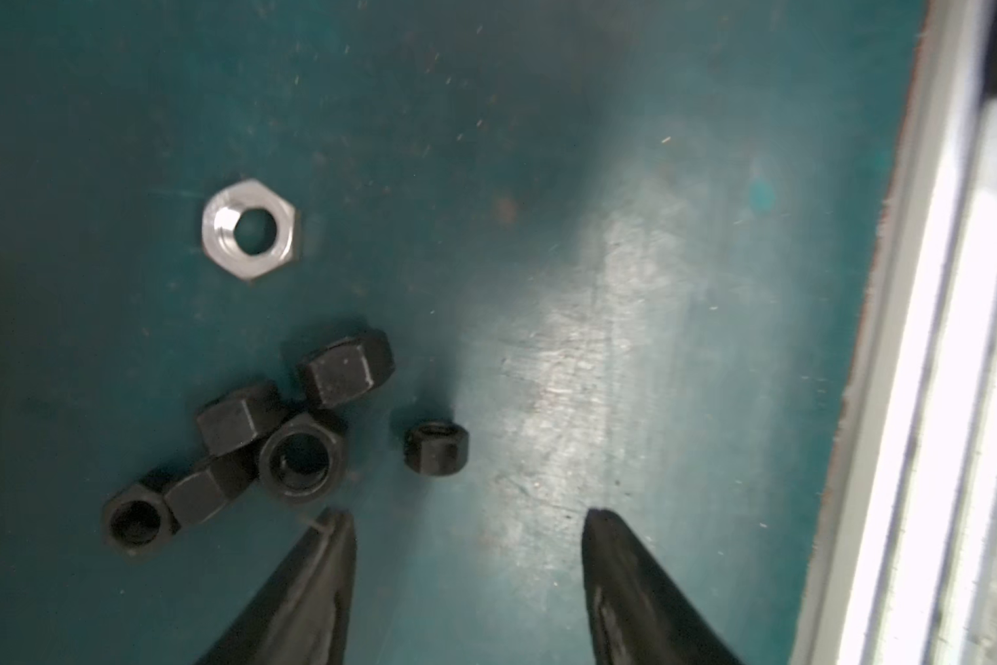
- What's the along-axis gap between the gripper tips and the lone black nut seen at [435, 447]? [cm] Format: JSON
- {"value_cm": 3.1}
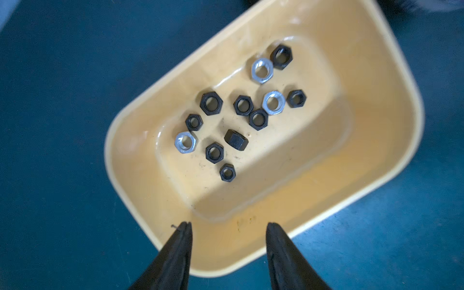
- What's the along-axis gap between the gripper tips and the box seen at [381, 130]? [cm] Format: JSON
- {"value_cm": 7.6}
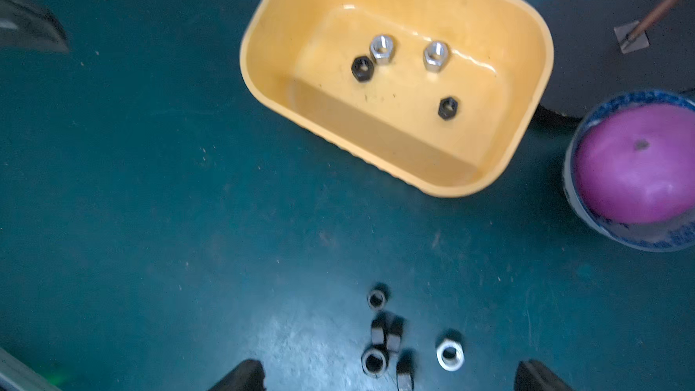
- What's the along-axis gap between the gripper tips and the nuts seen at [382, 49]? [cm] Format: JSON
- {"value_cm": 27.6}
